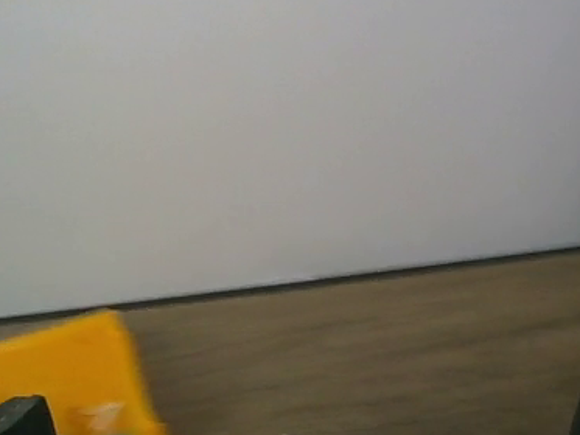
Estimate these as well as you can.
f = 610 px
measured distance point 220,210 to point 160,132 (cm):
8.9
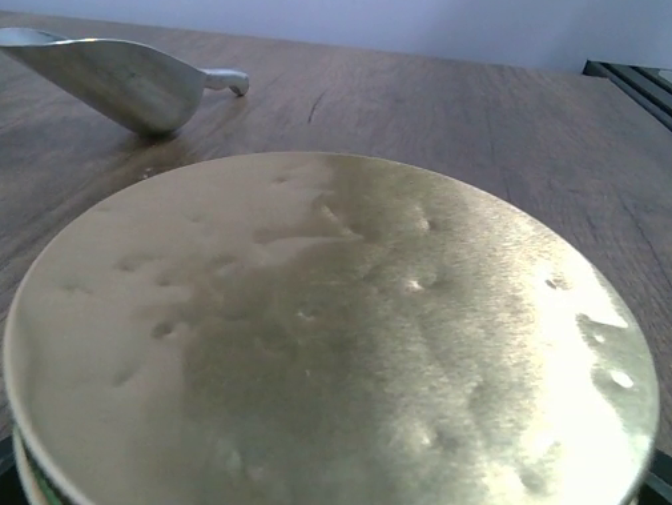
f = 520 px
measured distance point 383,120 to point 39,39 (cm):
21.1
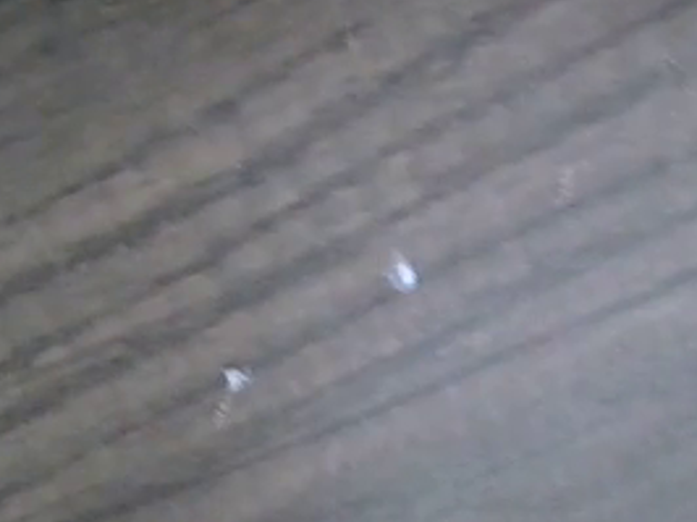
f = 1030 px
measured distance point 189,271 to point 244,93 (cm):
3.1
